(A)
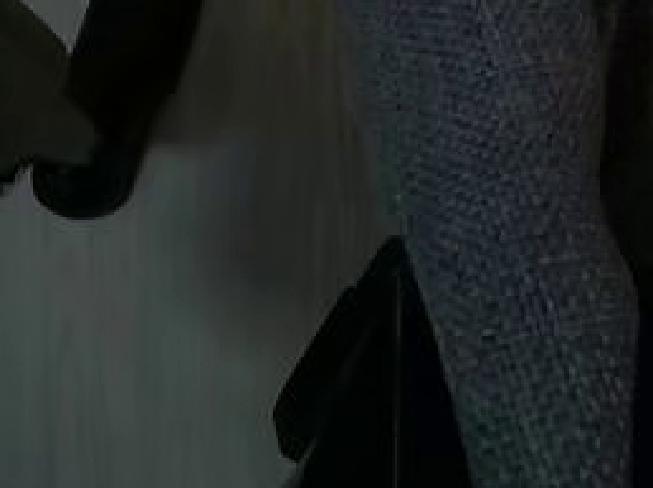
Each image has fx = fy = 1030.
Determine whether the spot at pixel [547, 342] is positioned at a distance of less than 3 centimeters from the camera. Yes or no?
No.
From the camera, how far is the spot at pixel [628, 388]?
7.3 centimeters.
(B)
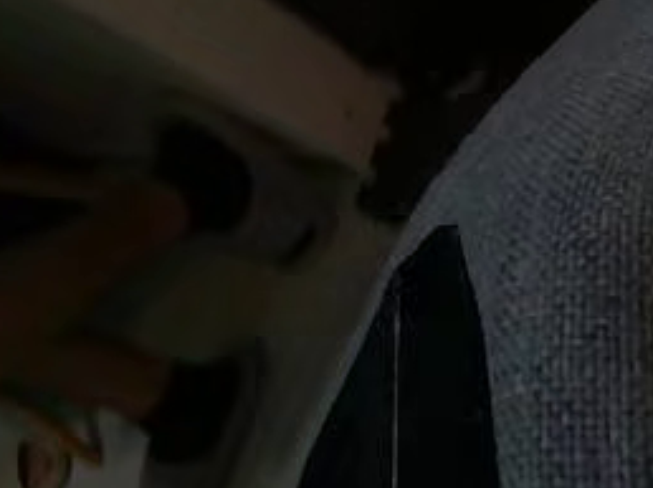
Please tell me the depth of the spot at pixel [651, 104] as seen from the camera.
9.5 centimeters.
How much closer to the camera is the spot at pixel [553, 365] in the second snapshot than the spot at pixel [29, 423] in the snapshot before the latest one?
63.1 centimeters.
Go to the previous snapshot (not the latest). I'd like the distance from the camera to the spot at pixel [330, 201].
63.7 centimeters.
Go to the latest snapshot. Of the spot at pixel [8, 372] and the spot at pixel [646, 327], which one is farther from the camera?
The spot at pixel [8, 372].
